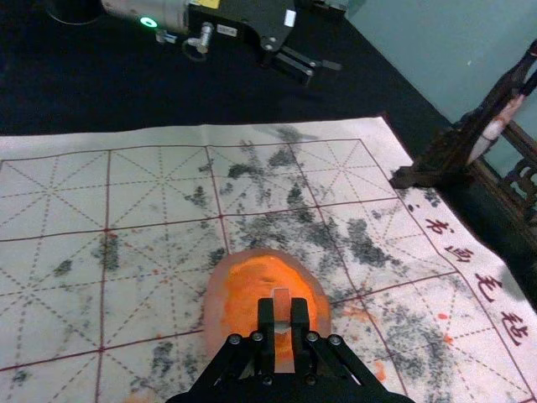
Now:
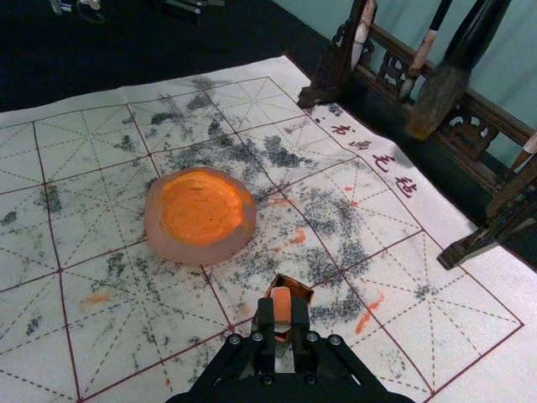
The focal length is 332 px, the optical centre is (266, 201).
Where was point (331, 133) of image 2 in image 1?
[425, 229]
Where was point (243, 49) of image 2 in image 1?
[337, 100]
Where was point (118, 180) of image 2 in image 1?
[183, 242]
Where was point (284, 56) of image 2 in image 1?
[380, 118]
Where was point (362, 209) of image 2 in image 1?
[458, 350]
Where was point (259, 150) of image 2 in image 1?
[341, 236]
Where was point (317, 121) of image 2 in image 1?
[410, 208]
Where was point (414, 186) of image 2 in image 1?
[524, 330]
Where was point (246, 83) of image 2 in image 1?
[335, 143]
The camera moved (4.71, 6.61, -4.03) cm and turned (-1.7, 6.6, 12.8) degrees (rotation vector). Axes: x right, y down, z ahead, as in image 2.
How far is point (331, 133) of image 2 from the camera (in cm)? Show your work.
Same point in image 1: (425, 229)
Lens distortion: small
With the camera's turn undone = (425, 229) rotated by (1.7, -6.6, -12.8) degrees = (381, 188)
Parallax in y = 188 - 133 = 55 px
Pixels from centre = 188 - 201 = -13 px
Depth = (focal length · move down - pixels from centre · move ahead) / parallax = (332 · 6.61 - (-13) · (-4.03)) / 55 = (2194.52 - 52.39) / 55 = 2142.13 / 55 = 38.9 cm
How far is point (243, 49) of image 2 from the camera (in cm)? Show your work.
Same point in image 1: (337, 100)
Lens distortion: small
With the camera's turn undone = (337, 100) rotated by (1.7, -6.6, -12.8) degrees = (274, 82)
Parallax in y = 82 - 49 = 33 px
Pixels from centre = 82 - 201 = -119 px
Depth = (focal length · move down - pixels from centre · move ahead) / parallax = (332 · 6.61 - (-119) · (-4.03)) / 33 = (2194.52 - 479.57) / 33 = 1714.95 / 33 = 52.0 cm
